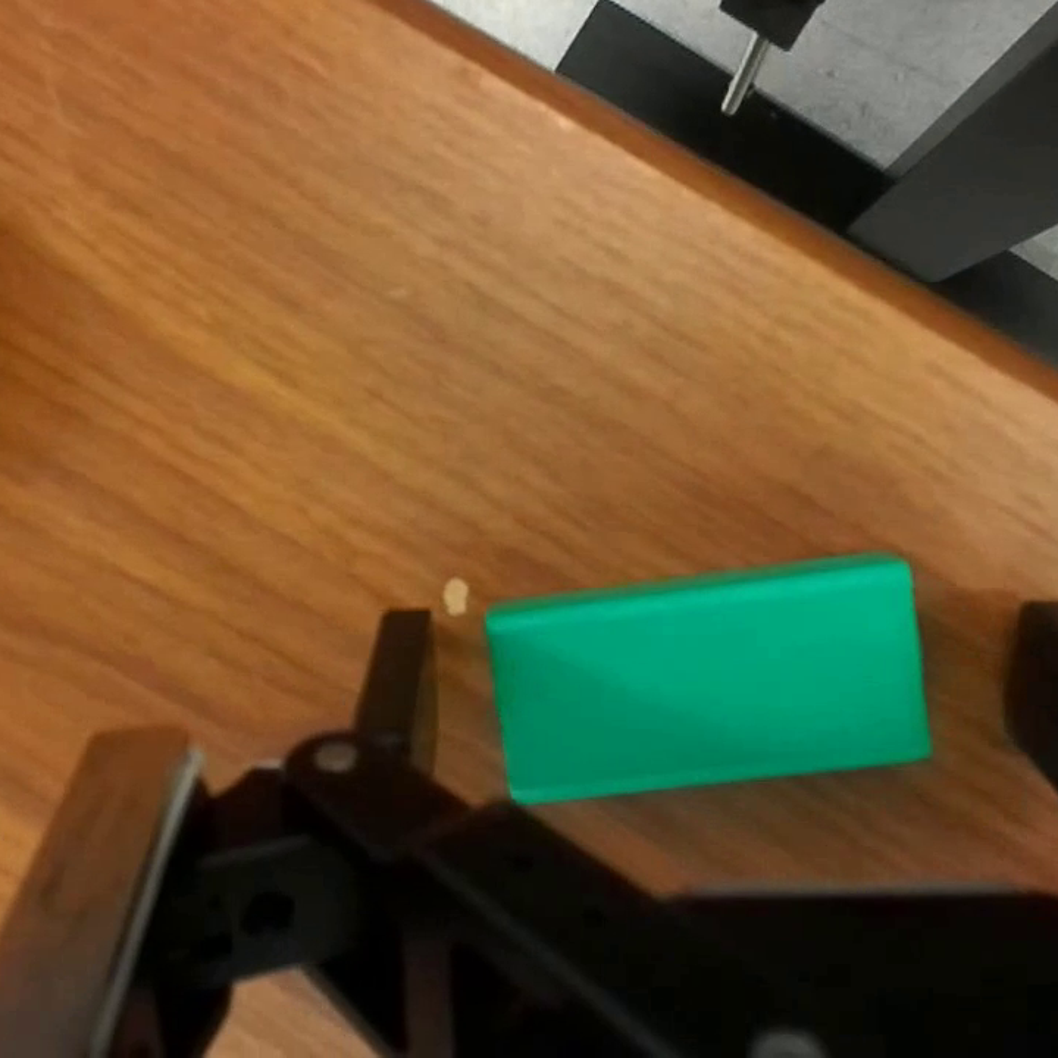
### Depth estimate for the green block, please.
6.0 inches

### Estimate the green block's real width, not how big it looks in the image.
1.1 inches

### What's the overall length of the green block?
2.3 inches

